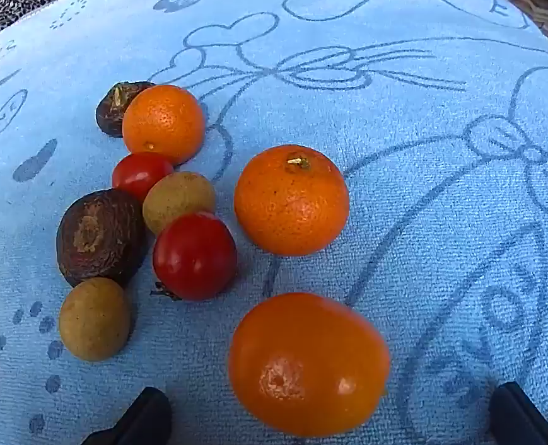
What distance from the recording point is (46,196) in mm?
188

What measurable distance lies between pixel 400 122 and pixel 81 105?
21.7 cm

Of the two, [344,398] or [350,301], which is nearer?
[344,398]

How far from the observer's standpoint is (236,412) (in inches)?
4.00

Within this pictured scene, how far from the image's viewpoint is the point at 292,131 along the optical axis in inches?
7.26

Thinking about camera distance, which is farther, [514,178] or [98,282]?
[514,178]

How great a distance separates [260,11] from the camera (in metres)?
0.309

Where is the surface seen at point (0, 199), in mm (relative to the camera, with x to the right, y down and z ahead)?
(-171, -21, 198)

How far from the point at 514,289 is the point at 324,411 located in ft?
0.269

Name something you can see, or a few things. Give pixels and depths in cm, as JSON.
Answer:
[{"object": "mandarin", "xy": [162, 123], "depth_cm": 16.3}, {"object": "dark wrinkled fruit", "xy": [116, 106], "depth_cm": 19.8}]

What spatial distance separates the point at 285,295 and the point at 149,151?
0.329 ft

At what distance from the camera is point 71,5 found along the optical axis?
0.467m

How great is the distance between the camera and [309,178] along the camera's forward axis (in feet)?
0.400

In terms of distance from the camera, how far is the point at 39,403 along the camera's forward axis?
4.25 inches

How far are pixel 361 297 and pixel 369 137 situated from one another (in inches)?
3.34

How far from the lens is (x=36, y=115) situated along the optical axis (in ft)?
0.859

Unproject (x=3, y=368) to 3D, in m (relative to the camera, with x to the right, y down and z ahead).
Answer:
(-0.112, 0.052, 0.120)

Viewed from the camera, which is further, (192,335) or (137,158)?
(137,158)
